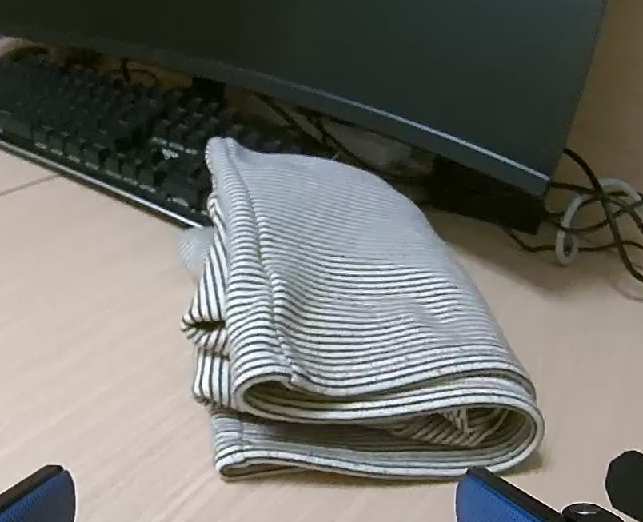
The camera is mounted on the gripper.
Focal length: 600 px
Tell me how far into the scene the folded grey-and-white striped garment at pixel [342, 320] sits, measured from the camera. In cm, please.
27.6 centimetres
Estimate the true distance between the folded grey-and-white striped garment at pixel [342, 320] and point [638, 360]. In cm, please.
27.0 centimetres
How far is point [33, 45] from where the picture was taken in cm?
70.1 centimetres
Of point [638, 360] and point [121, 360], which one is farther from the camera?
Point [638, 360]
